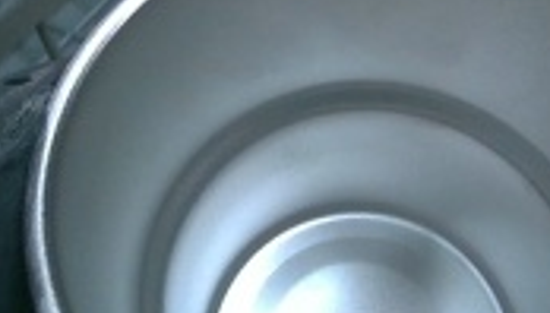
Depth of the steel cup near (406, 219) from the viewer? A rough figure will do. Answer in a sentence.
The z-distance from the camera to the steel cup near (406, 219) is 0.12 m.

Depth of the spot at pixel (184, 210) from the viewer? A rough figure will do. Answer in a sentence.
The z-distance from the camera to the spot at pixel (184, 210) is 0.10 m.

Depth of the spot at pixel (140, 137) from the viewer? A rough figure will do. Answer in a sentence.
The z-distance from the camera to the spot at pixel (140, 137) is 0.09 m.

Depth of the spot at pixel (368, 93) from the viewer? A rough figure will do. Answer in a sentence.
The z-distance from the camera to the spot at pixel (368, 93) is 0.10 m.

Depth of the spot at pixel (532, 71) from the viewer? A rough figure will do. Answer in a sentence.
The z-distance from the camera to the spot at pixel (532, 71) is 0.09 m.

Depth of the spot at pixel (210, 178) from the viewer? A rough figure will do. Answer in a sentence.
The z-distance from the camera to the spot at pixel (210, 178) is 0.10 m.

